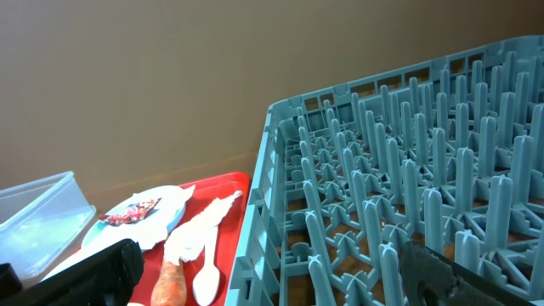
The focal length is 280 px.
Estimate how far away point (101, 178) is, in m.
0.70
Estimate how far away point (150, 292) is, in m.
0.35
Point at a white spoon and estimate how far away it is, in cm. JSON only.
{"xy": [206, 279], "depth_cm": 33.0}
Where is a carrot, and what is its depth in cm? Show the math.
Location: (167, 286)
Edge pixels: (156, 283), (184, 283)
Size in pixels = 184 − 156 = 28 px
Actual size ≈ 3.0 cm
Distance from the camera = focal length × actual size / size in pixels = 280 × 3.0 / 28 = 30.0 cm
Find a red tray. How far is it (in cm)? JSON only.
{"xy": [219, 186], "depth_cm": 53.7}
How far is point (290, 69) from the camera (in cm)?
54.8
